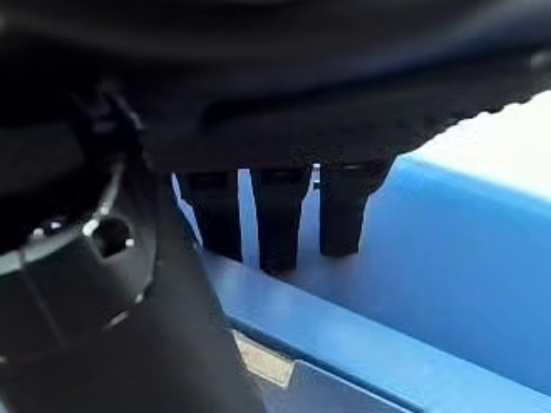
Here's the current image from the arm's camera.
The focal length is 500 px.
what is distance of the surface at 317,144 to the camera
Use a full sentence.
Seen from the camera, the surface at 317,144 lies at a depth of 0.070 metres.
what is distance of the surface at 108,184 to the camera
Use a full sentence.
Seen from the camera, the surface at 108,184 lies at a depth of 0.059 metres.
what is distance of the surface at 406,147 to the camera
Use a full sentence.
Seen from the camera, the surface at 406,147 lies at a depth of 0.074 metres.
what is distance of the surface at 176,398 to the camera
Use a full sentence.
Seen from the camera, the surface at 176,398 lies at a depth of 0.065 metres.
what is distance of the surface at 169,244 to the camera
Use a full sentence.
Seen from the camera, the surface at 169,244 lies at a depth of 0.067 metres.
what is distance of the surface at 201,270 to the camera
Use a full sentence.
Seen from the camera, the surface at 201,270 lies at a depth of 0.074 metres.
